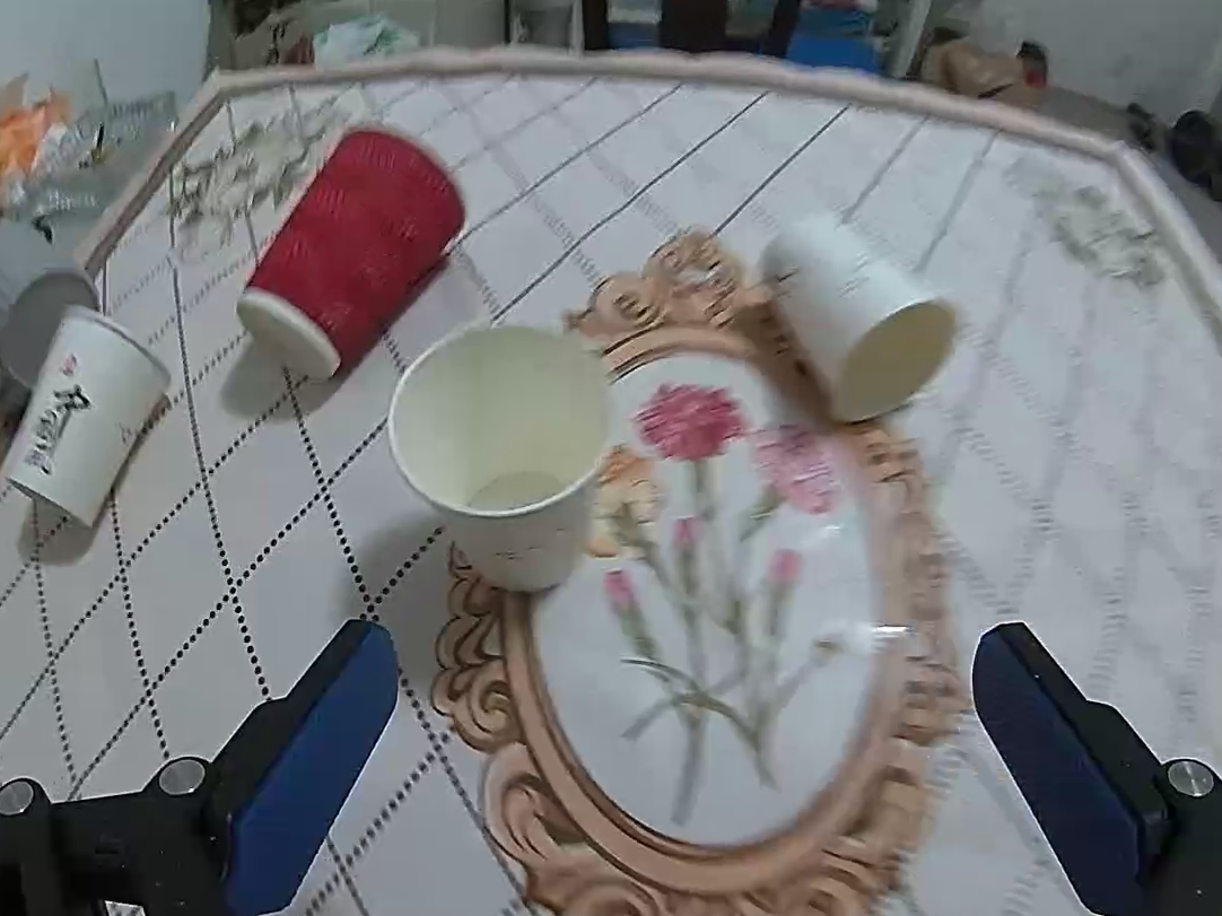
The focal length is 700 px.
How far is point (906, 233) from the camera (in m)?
0.430
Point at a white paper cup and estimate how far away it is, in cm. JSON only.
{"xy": [867, 326], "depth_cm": 28.6}
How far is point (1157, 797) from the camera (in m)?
0.061
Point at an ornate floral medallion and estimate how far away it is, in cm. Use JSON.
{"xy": [710, 724], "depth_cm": 24.6}
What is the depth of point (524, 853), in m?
0.211
